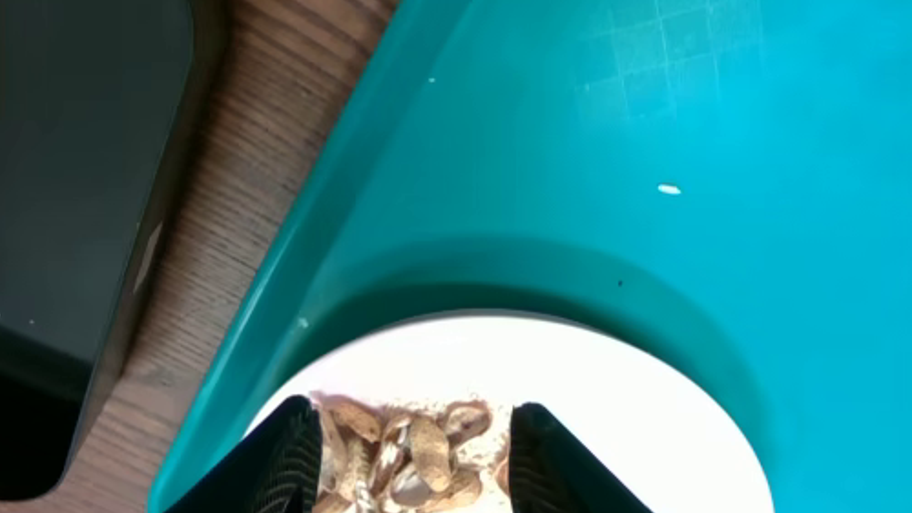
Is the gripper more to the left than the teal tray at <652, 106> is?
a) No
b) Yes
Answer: b
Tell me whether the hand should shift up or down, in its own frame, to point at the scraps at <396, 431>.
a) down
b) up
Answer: a
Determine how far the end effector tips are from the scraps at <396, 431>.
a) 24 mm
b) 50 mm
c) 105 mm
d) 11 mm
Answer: c
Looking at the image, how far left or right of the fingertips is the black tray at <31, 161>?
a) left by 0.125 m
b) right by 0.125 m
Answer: a
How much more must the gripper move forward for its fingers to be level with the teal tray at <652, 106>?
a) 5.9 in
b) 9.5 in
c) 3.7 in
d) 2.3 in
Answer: c
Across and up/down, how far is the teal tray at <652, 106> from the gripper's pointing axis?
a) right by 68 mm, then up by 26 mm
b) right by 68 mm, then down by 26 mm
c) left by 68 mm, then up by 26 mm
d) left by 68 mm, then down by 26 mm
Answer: a
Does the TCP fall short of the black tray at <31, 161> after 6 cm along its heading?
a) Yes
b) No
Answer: a
